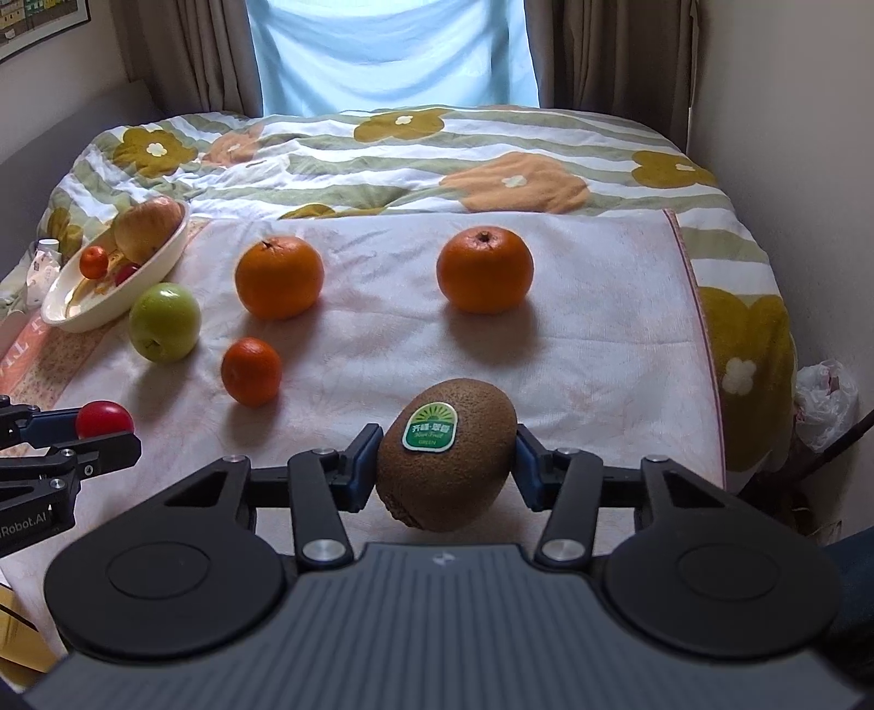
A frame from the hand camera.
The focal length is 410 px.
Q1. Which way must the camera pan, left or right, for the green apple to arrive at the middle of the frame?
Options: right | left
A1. left

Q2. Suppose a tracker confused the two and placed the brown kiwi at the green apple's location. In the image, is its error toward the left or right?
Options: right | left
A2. left

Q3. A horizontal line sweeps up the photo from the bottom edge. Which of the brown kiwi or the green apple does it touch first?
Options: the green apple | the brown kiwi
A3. the brown kiwi

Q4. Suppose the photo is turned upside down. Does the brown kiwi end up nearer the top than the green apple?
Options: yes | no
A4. yes

